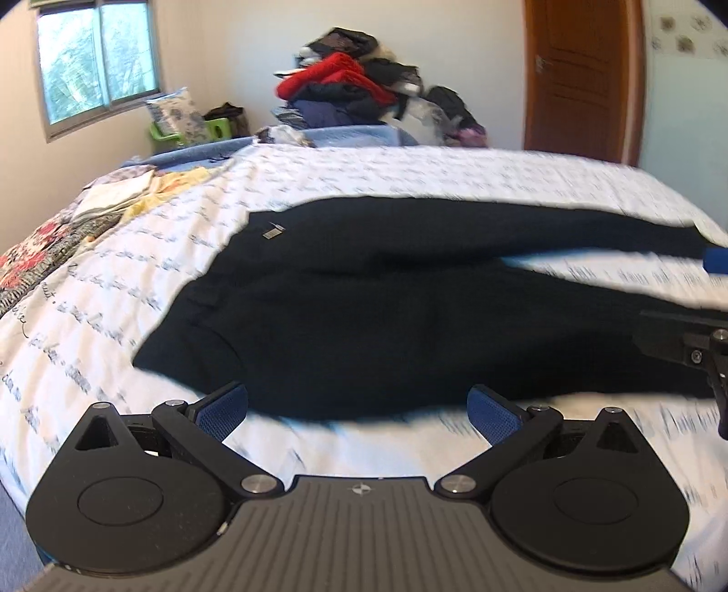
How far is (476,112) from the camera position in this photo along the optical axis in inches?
88.54

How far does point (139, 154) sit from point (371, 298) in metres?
2.674

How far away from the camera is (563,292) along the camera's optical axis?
0.301 metres

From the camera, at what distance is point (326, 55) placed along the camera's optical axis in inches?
70.24

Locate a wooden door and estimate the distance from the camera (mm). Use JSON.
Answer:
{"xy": [583, 78], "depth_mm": 1781}

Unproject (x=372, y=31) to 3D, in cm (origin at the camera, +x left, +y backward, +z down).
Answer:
(-9.3, -200.3, -214.7)

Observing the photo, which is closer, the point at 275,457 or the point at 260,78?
the point at 275,457

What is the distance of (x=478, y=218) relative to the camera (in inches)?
16.66

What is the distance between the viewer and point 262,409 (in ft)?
0.742

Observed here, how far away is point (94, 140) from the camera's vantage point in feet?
5.353

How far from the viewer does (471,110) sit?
7.377 feet

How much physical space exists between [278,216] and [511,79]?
102.41 inches

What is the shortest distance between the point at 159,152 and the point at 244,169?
2042mm

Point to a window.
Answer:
(98, 64)

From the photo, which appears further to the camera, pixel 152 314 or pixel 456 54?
pixel 456 54

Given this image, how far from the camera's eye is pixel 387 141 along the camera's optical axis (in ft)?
3.552

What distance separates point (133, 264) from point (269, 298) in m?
0.273

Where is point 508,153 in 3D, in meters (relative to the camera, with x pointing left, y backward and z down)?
(-0.368, -0.730, -0.385)

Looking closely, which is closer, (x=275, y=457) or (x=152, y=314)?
(x=275, y=457)
